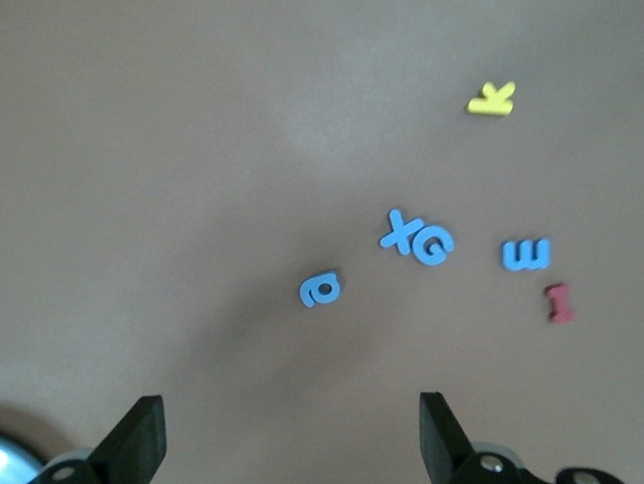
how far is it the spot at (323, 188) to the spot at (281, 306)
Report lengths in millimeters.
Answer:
About 103 millimeters.
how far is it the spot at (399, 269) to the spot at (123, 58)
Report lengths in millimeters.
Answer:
About 270 millimeters.
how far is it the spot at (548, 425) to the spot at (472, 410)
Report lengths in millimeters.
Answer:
About 70 millimeters.
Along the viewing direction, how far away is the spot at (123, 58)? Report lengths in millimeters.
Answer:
About 328 millimeters.
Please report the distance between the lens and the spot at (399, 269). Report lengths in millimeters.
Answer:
About 356 millimeters.
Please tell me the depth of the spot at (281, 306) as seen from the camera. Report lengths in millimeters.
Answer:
About 362 millimeters.
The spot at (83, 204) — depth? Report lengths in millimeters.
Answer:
About 347 millimeters.
